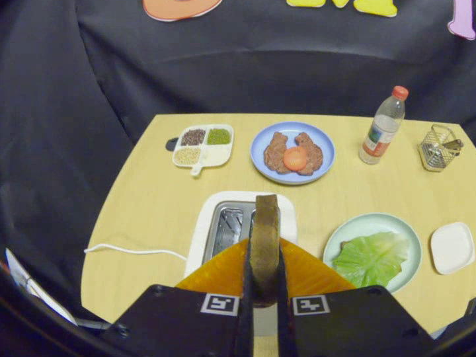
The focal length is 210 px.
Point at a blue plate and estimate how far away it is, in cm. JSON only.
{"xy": [291, 129], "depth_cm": 57.9}
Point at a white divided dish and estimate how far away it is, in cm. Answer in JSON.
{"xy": [215, 154], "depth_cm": 51.6}
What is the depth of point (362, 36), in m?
0.55
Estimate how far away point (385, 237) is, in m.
0.34
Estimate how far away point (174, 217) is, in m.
0.39
